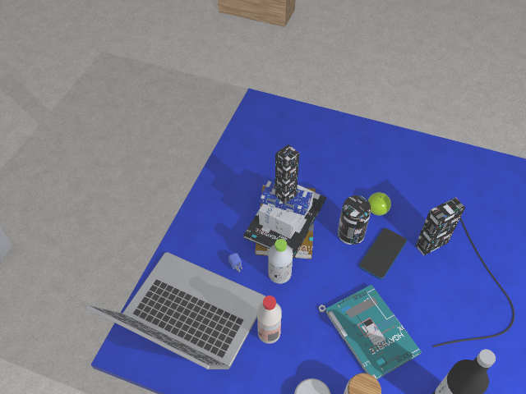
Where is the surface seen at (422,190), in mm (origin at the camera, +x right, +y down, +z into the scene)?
(481, -19, 1683)

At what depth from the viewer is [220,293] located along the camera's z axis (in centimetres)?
146.8

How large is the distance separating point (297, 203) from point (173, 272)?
382 millimetres

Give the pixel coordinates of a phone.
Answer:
(383, 254)

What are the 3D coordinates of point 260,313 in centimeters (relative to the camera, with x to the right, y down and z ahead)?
(-0.7, 27.3, 130.3)

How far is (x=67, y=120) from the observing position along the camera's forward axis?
122.84 inches

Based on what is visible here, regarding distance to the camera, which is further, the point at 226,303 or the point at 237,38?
the point at 237,38

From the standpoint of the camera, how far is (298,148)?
1.788 m

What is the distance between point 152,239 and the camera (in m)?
2.646

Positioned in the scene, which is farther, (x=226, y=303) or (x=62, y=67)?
(x=62, y=67)

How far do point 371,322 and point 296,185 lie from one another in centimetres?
39.8

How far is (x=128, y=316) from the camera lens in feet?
4.686

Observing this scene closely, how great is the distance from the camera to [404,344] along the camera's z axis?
1376 millimetres

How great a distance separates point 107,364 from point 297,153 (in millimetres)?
696

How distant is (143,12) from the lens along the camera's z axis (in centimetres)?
371.3

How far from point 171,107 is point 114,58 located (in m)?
0.582

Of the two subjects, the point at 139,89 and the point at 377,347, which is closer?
the point at 377,347

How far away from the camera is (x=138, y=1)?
149.25 inches
